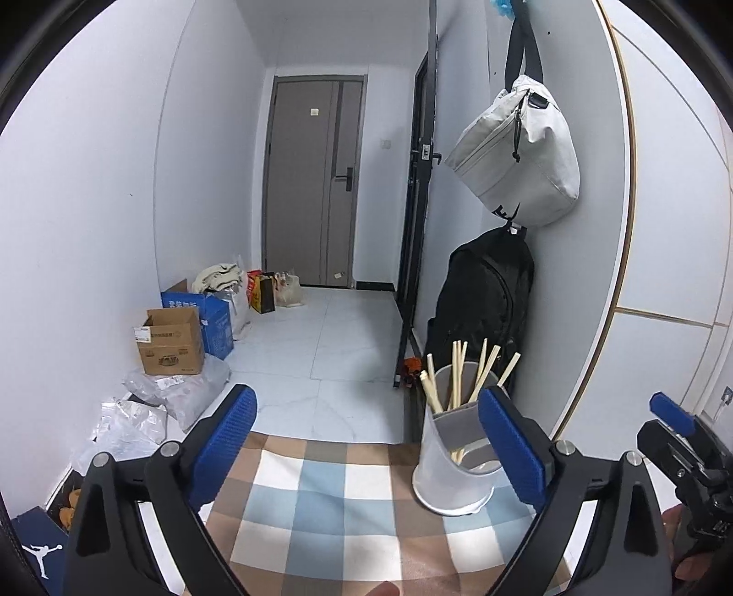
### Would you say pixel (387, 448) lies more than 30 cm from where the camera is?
yes

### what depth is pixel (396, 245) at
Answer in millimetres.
roughly 2426 mm

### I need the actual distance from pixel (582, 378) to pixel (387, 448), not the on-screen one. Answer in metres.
roughly 0.340 m

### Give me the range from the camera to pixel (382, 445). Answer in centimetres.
roughly 40.6 cm

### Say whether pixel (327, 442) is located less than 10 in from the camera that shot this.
no

